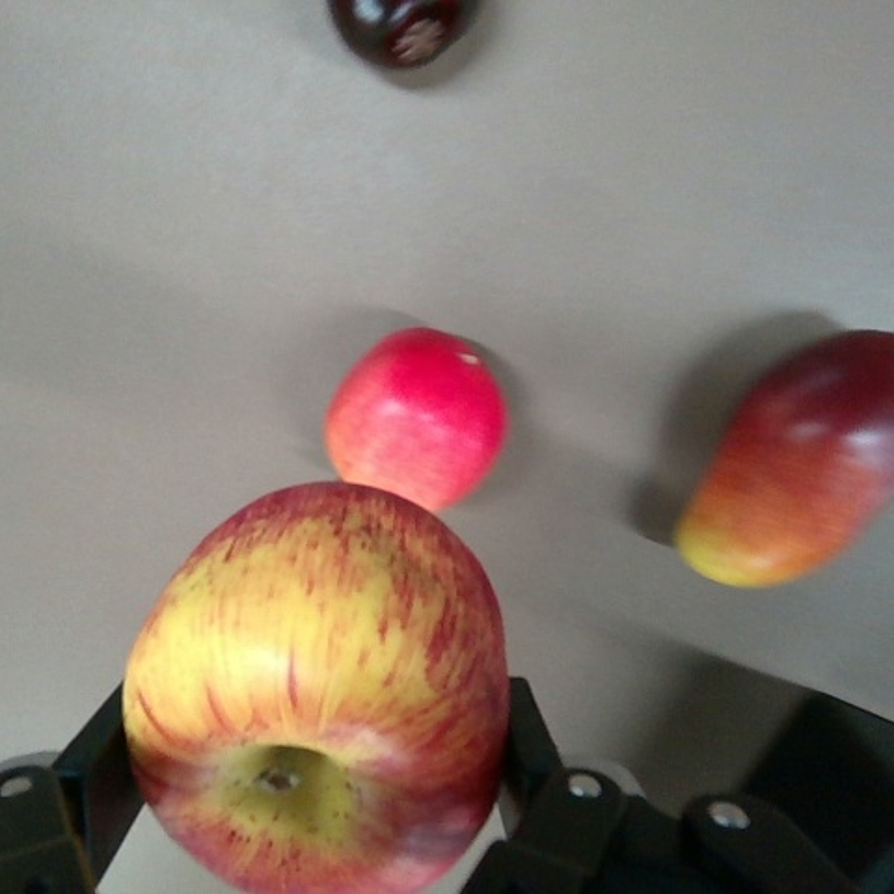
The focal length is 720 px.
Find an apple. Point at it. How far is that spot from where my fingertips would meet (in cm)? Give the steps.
Where the fingertips would meet: at (323, 728), depth: about 16.4 cm
Apple: at (315, 684), depth: about 10.9 cm
Ahead = object depth - fingertip depth = 10.9 - 16.4 = -5.5 cm
Right of the fingertips: about 0.2 cm
Down from the fingertips: about -2.7 cm
Total distance = sqrt(ahead^2 + right^2 + down^2) = sqrt((-5.5)^2 + 0.2^2 + (-2.7)^2) = 6.1 cm
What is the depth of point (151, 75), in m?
0.328
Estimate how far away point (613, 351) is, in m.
0.329
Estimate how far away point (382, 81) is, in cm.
31.3
